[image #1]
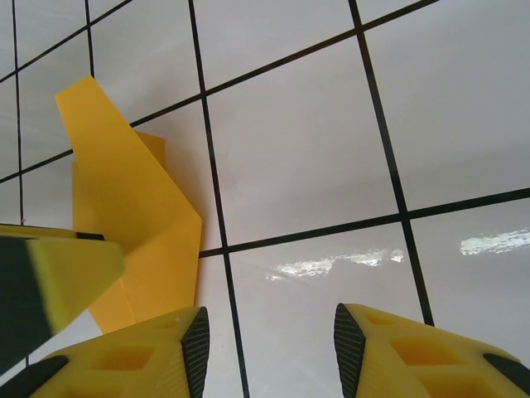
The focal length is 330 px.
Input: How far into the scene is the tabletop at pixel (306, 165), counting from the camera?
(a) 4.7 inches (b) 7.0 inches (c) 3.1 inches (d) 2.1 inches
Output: (b) 7.0 inches
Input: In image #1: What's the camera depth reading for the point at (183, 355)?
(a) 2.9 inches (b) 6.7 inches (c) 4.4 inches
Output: (a) 2.9 inches
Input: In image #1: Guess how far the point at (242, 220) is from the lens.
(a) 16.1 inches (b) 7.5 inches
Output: (b) 7.5 inches
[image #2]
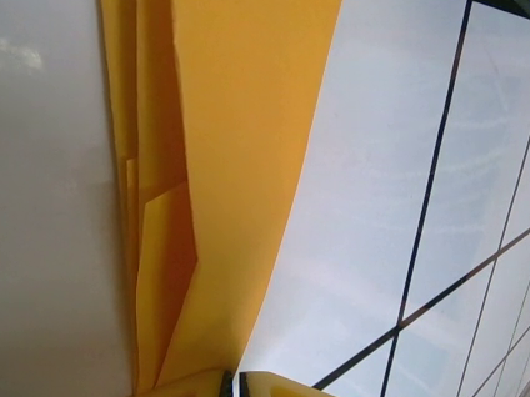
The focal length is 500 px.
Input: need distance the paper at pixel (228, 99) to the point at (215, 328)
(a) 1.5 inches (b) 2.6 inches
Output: (a) 1.5 inches
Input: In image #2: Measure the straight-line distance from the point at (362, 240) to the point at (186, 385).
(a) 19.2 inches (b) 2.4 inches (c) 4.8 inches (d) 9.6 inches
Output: (b) 2.4 inches
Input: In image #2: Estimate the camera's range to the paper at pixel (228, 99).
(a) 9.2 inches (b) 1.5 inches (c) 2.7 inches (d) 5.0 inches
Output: (c) 2.7 inches
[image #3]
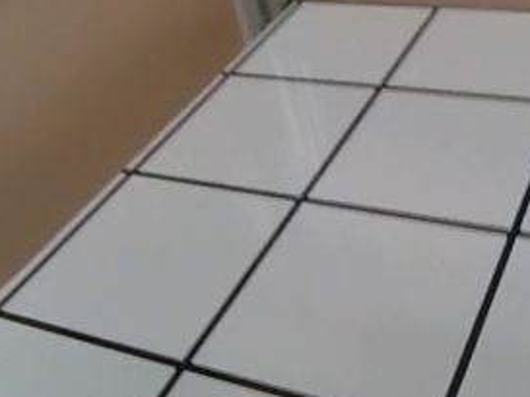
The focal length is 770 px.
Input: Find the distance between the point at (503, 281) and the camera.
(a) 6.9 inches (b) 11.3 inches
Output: (b) 11.3 inches
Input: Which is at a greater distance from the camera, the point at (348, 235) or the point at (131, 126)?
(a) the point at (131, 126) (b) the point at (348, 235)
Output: (a) the point at (131, 126)
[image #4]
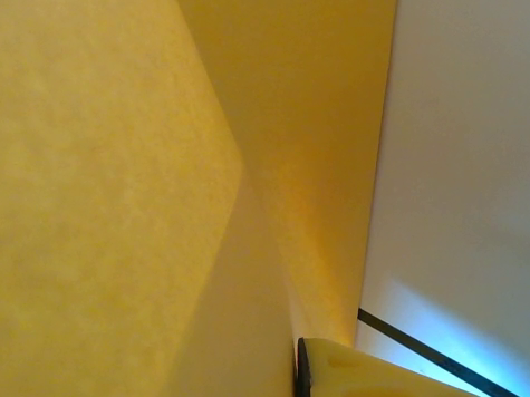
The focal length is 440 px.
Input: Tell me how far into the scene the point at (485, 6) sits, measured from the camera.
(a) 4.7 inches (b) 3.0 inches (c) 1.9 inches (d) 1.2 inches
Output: (b) 3.0 inches
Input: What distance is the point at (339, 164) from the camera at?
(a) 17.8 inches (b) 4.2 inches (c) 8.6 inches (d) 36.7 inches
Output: (b) 4.2 inches
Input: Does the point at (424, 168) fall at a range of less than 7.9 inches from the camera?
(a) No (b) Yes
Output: (b) Yes
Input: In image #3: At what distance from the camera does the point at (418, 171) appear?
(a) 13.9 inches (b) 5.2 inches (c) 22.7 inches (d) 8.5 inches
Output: (a) 13.9 inches
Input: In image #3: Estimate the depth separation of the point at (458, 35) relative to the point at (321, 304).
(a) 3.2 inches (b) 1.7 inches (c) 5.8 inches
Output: (c) 5.8 inches
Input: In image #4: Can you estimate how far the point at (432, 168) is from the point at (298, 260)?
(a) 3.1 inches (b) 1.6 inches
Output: (b) 1.6 inches
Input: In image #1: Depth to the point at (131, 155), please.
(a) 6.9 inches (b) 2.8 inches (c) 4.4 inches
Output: (a) 6.9 inches
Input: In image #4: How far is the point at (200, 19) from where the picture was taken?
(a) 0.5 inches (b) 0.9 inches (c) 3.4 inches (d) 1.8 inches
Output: (c) 3.4 inches
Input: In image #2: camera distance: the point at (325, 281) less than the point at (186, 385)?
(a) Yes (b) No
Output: (b) No
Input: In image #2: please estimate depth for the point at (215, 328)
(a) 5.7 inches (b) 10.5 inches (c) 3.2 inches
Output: (c) 3.2 inches
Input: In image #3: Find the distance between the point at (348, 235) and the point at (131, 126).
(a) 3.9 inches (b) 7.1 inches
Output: (b) 7.1 inches
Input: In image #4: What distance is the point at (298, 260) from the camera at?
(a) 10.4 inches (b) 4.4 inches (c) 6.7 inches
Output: (b) 4.4 inches
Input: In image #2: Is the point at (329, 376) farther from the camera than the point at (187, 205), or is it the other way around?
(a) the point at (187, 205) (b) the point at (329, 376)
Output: (b) the point at (329, 376)
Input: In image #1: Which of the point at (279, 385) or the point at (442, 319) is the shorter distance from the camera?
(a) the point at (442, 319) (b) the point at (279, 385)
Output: (a) the point at (442, 319)
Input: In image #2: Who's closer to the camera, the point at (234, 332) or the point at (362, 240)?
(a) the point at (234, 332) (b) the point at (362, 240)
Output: (a) the point at (234, 332)
